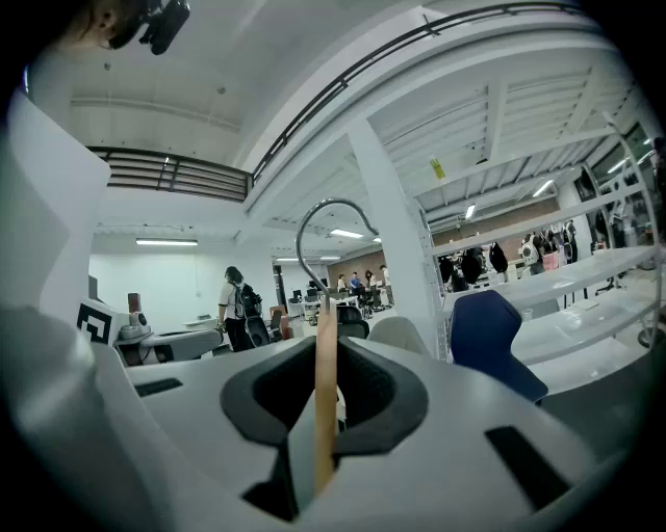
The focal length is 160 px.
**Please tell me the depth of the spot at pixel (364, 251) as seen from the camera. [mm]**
Approximately 5930 mm.

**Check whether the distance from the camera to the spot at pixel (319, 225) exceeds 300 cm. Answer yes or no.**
Yes

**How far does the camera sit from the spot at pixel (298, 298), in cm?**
Depth: 571 cm.

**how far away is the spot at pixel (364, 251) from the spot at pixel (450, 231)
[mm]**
Close to 3164 mm.

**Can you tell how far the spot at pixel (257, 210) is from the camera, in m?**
Roughly 2.39 m from the viewpoint.

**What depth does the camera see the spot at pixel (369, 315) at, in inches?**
198 in, roughly.

